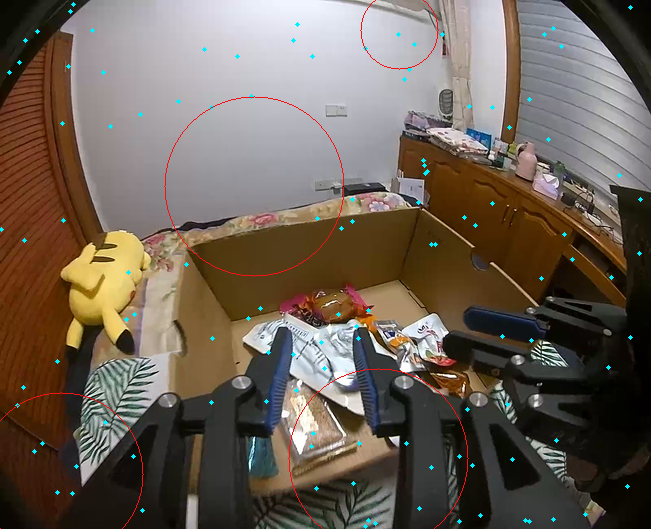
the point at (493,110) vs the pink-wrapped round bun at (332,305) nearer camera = The pink-wrapped round bun at (332,305)
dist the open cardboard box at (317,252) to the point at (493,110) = 193.7 centimetres
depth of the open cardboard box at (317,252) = 30.5 centimetres
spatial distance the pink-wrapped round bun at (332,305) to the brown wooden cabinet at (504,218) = 136.7 centimetres
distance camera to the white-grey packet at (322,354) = 24.5 centimetres
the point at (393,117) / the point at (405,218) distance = 190.6 centimetres
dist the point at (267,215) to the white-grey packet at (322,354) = 96.8 centimetres
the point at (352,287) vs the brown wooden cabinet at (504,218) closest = The point at (352,287)
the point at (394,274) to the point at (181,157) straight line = 169.4 centimetres
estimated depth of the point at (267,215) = 111.6 centimetres
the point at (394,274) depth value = 37.7 centimetres
